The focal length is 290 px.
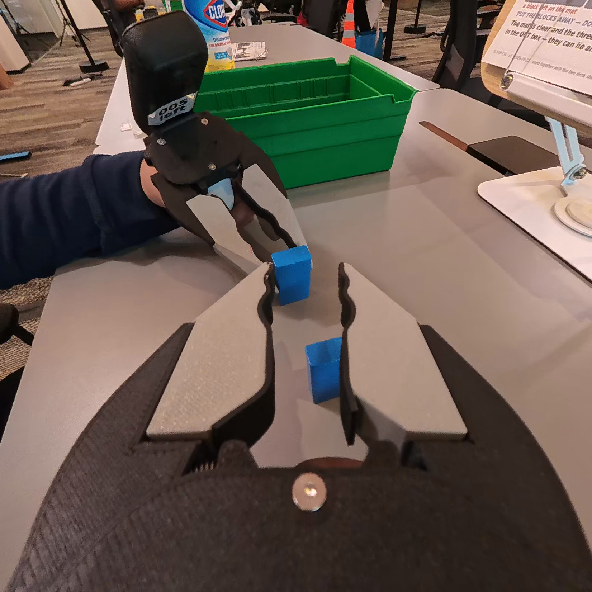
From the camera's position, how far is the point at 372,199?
0.378 meters

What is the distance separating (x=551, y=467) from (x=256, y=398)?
6.3cm

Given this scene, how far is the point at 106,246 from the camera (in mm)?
323

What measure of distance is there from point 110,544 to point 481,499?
62 mm

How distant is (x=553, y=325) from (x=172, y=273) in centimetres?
36.3

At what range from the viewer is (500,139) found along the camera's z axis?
466mm

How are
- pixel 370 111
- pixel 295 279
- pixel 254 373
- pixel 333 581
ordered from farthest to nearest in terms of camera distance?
1. pixel 370 111
2. pixel 295 279
3. pixel 254 373
4. pixel 333 581

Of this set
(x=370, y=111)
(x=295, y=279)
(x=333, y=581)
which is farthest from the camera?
(x=370, y=111)

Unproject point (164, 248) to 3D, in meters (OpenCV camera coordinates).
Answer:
(-0.151, -0.056, 0.341)

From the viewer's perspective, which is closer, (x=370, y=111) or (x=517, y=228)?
(x=517, y=228)

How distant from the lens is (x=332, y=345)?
0.572 feet

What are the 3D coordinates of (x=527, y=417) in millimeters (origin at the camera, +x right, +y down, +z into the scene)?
(162, 84, 194)

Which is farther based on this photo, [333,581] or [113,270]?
[113,270]

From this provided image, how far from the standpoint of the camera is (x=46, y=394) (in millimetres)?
235

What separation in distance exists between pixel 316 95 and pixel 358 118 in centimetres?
20.0

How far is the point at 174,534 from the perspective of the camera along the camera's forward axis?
46mm

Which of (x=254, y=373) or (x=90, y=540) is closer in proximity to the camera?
(x=90, y=540)

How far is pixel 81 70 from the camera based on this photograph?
401.0 cm

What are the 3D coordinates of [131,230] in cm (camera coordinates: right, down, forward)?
(-17.5, -7.1, 31.7)

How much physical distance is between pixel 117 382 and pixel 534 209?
47.4cm

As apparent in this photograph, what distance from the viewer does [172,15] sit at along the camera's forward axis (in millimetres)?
162

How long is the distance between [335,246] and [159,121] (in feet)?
0.640

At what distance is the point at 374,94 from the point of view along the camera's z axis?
0.430m
